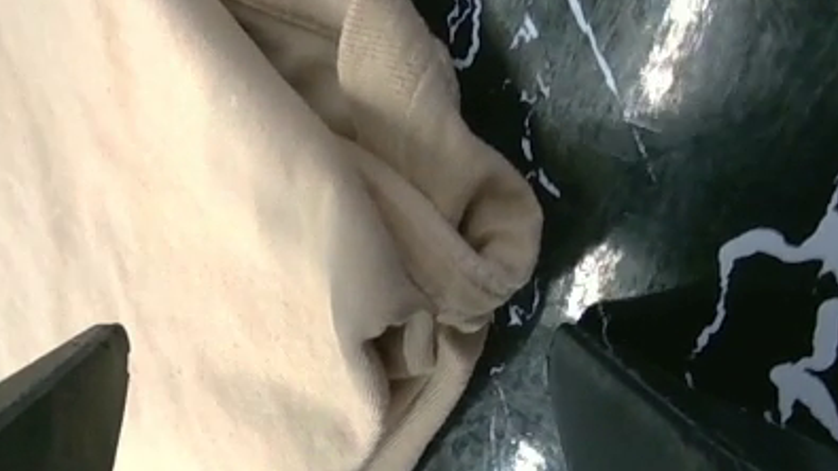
the cloth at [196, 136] left or right of hand - Left.
the cloth distance along gripper axis - 4.3 cm.
